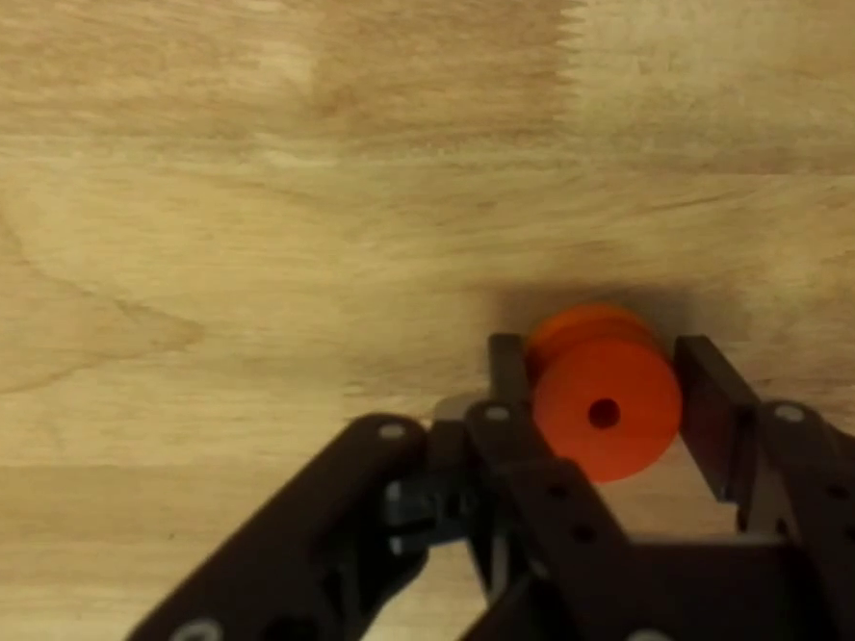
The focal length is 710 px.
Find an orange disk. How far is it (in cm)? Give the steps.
Position in the image: (606, 397)
Endpoints: (561, 314), (642, 469)
Apparent size = sqrt((642 - 561)^2 + (469 - 314)^2) = 175 px
Real size ≈ 3.9 cm
Depth = focal length * real size / apparent size = 710 * 3.9 / 175 = 15.8 cm
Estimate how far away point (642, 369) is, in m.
0.15
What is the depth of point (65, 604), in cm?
19.0
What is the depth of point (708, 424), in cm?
14.4
